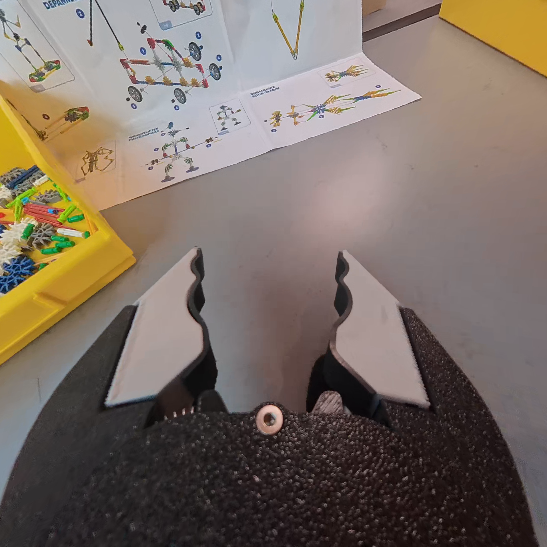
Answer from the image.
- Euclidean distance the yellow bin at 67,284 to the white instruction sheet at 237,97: 32.7cm.
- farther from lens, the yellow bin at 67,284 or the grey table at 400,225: The grey table.
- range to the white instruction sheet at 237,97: 33.5cm.
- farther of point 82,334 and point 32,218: Point 32,218.
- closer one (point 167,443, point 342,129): Point 167,443.
